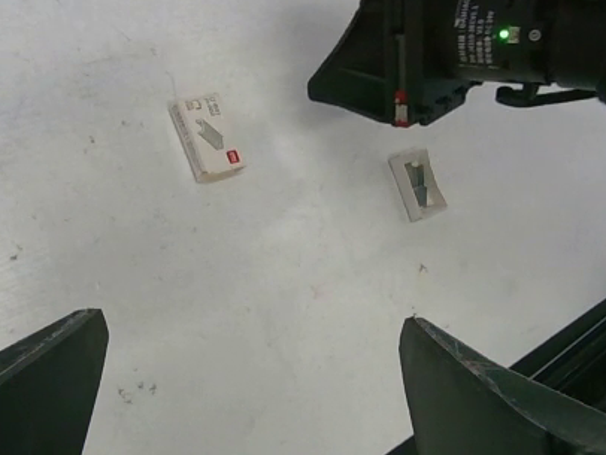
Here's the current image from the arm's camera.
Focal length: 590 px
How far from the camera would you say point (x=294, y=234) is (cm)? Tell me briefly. Point (x=294, y=234) sits about 41.0 centimeters away.
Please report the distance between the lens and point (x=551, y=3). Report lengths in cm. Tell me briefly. I'd say 26.3 centimeters.
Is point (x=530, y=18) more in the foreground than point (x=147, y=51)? Yes.
